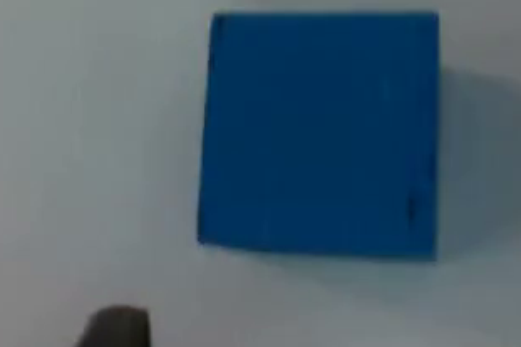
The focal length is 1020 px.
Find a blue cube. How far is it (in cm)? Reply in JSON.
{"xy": [320, 136], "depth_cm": 22.1}
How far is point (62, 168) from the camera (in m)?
0.293
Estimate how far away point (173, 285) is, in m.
0.277
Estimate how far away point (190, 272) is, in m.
0.276
